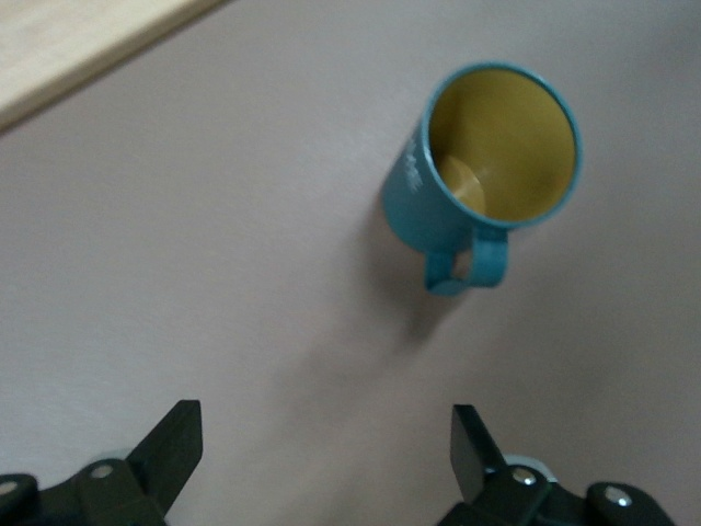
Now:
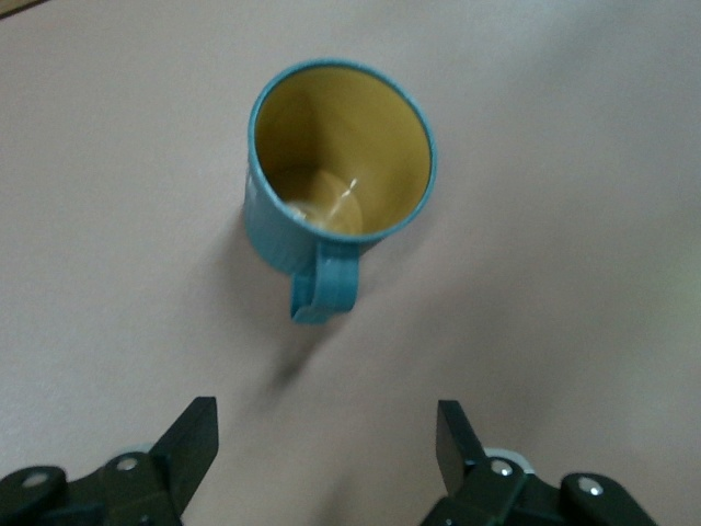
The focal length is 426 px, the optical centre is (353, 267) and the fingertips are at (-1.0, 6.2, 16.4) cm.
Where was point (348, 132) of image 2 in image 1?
[488, 124]
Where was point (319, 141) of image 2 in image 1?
[454, 131]
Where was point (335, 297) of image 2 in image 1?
[487, 274]
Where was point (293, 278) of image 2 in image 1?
[428, 256]
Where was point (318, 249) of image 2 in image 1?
[473, 231]
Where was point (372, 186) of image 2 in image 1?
[502, 174]
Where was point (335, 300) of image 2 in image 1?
[487, 277]
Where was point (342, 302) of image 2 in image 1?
[493, 279]
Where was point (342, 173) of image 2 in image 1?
[470, 160]
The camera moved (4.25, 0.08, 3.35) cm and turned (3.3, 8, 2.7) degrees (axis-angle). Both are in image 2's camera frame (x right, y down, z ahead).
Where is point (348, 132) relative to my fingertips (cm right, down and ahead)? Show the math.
Match in image 1: (488, 124)
Lens distortion: small
Corrected for the turn = (488, 124) rotated by (-3.3, -8, -2.7) degrees = (417, 150)
Parallax in x = 417 − 348 = 69 px
Pixels from centre = 417 − 353 = 64 px
Depth = (focal length × move right − pixels from centre × move ahead) ÷ parallax = (426 × 4.25 − 64 × 3.35) ÷ 69 = (1810.5 − 214.4) ÷ 69 = 1596.1 ÷ 69 = 23.1 cm
Right of the camera = (x − centre x) × depth ÷ focal length = (348 − 353) × 23.1 ÷ 426 = -0.3 cm
Down from the camera = (y − centre y) × depth ÷ focal length = (132 − 267) × 23.1 ÷ 426 = -7.3 cm
Offset = (right, down, depth) − fingertips = (-0.3, -7.3, 23.1) − (-1.0, 6.2, 16.4) = (0.7, -13.5, 6.7) cm
Would the fingertips close on that exact spot? no
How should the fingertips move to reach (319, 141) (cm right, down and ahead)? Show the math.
Match in image 1: (454, 131)
Lens distortion: small
Corrected for the turn = (454, 131) rotated by (-3.3, -8, -2.7) degrees = (386, 157)
Parallax in x = 386 − 319 = 67 px
Pixels from centre = 386 − 353 = 33 px
Depth = (focal length × move right − pixels from centre × move ahead) ÷ parallax = (426 × 4.25 − 33 × 3.35) ÷ 67 = (1810.5 − 110.55) ÷ 67 = 1699.95 ÷ 67 = 25.4 cm
Right of the camera = (x − centre x) × depth ÷ focal length = (319 − 353) × 25.4 ÷ 426 = -2.0 cm
Down from the camera = (y − centre y) × depth ÷ focal length = (141 − 267) × 25.4 ÷ 426 = -7.5 cm
Offset = (right, down, depth) − fingertips = (-2.0, -7.5, 25.4) − (-1.0, 6.2, 16.4) = (-1.0, -13.7, 9.0) cm
Would the fingertips close on that exact spot? no
